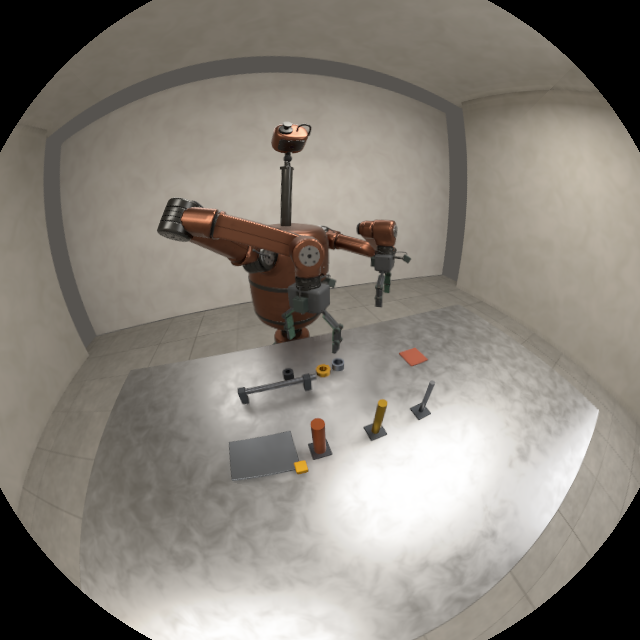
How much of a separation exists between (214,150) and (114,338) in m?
3.430

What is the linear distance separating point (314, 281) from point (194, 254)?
10.261 ft

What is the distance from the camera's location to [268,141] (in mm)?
2362

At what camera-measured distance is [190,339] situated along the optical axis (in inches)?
98.90

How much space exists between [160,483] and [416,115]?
5.416 m

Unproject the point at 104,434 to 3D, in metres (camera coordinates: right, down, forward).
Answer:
(-0.777, 0.413, 0.425)

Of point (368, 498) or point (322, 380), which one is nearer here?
point (368, 498)

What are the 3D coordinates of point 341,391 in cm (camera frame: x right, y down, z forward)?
(7.0, 23.2, 67.8)

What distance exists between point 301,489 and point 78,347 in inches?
158.12

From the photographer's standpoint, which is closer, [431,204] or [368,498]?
[368,498]

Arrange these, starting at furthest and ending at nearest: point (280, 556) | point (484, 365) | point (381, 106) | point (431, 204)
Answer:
point (431, 204)
point (381, 106)
point (484, 365)
point (280, 556)

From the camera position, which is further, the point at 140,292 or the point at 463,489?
the point at 140,292

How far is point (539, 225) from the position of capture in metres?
1.753

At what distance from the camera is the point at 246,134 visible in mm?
2208

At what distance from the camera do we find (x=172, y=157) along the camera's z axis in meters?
2.002

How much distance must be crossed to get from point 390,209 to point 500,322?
2671mm

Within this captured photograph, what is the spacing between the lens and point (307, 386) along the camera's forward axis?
2.211 ft

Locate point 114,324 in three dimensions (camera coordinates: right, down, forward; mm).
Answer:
(-3781, 83, 2738)

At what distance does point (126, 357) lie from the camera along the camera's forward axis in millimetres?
2129

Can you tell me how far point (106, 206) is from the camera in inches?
73.93

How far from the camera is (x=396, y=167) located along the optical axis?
3056 mm

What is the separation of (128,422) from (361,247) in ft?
4.176

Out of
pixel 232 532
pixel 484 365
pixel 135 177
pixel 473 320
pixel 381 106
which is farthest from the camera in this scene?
pixel 381 106
